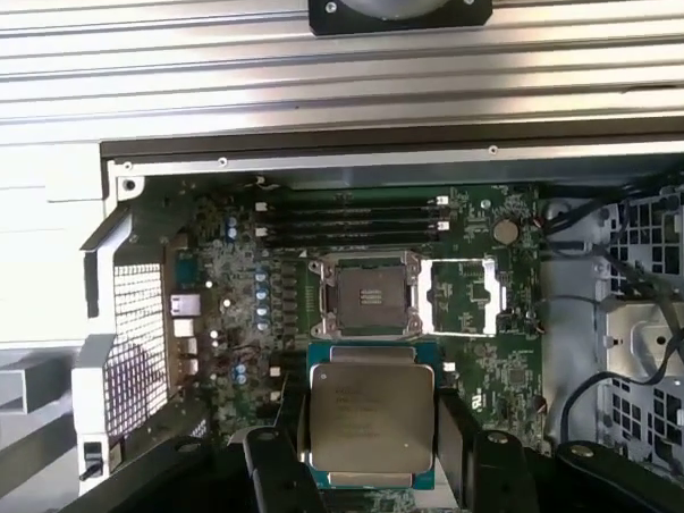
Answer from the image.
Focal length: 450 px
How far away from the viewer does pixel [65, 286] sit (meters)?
Approximately 0.407 m.
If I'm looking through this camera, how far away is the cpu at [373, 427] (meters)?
Approximately 0.155 m.
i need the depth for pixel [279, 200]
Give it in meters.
Approximately 0.373 m.
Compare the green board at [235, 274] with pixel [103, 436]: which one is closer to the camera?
Pixel [103, 436].
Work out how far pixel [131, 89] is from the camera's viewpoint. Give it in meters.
Approximately 0.403 m.
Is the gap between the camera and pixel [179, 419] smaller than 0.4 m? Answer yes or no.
Yes.
